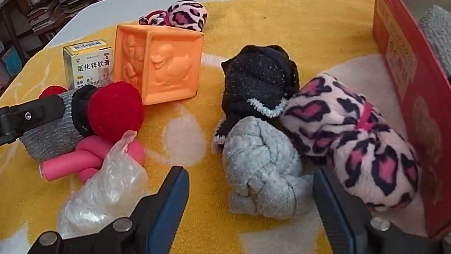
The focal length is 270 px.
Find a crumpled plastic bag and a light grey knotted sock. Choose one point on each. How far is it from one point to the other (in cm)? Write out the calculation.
Crumpled plastic bag: at (102, 194), depth ~ 11.9 cm
Light grey knotted sock: at (262, 172), depth ~ 11.9 cm
Difference across the image ~ 8.4 cm
Depth difference = 11.9 - 11.9 = 0.0 cm
Distance = sqrt(difference across the image**2 + depth difference**2) = sqrt(8.4**2 + 0.0**2) = 8.4 cm
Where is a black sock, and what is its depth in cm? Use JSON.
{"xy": [260, 79], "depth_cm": 15.7}
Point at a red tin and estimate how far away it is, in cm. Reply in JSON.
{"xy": [409, 75], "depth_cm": 14.4}
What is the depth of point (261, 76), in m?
0.16
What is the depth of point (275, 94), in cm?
15.8
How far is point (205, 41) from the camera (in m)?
0.28
